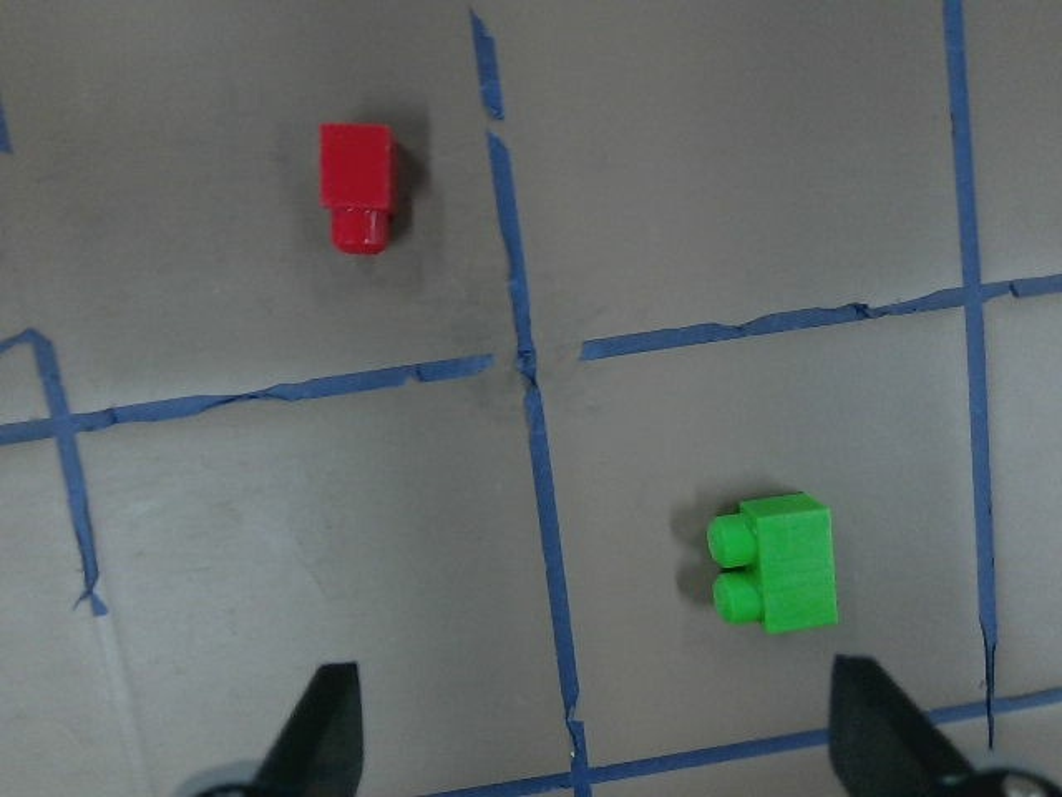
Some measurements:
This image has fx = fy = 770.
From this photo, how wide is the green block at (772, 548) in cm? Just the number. 5.8
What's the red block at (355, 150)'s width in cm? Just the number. 3.3
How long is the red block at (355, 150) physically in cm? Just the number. 5.7
